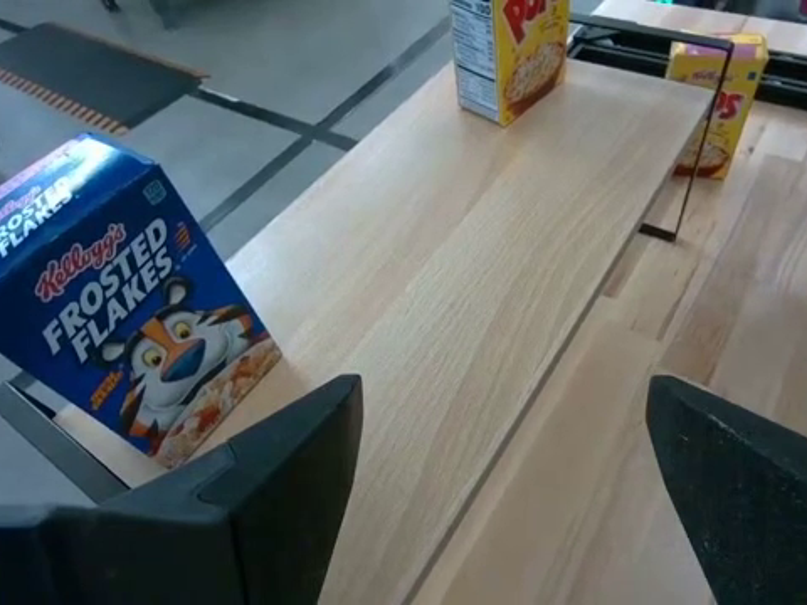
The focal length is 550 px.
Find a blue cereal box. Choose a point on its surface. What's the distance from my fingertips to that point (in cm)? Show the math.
Where the fingertips would meet: at (513, 402), depth ~ 11.0 cm
Blue cereal box: at (73, 266), depth ~ 17.0 cm
Ahead = object depth - fingertip depth = 17.0 - 11.0 = 6.0 cm
Right of the fingertips ~ -13.3 cm
Down from the fingertips ~ -3.2 cm
Distance = sqrt(ahead**2 + right**2 + down**2) = sqrt(6.0**2 + (-13.3)**2 + (-3.2)**2) = 14.9 cm
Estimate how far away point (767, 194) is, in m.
0.512
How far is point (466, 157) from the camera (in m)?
0.354
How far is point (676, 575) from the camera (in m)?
0.326
